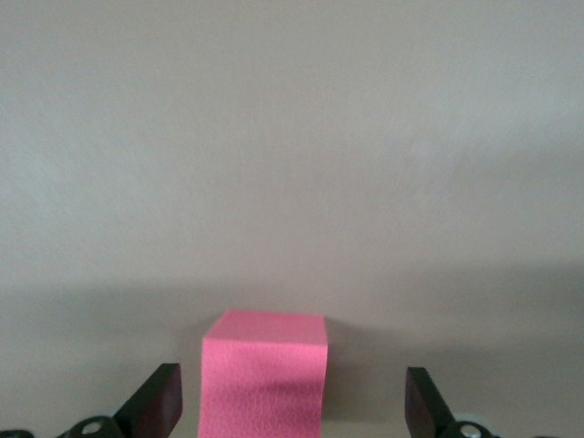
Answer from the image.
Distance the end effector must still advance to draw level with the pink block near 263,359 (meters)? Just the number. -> 0.013
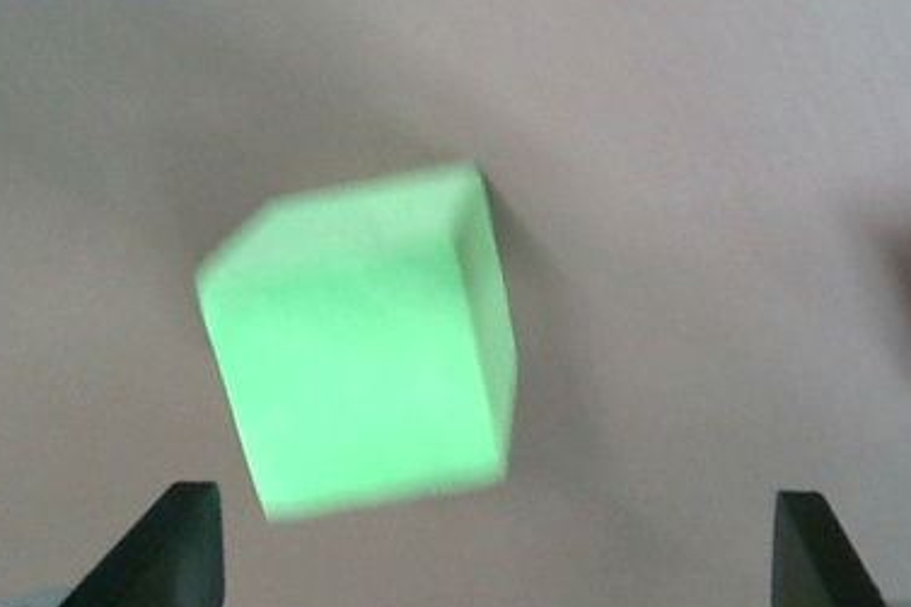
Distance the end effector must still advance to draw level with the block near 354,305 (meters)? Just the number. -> 0.039
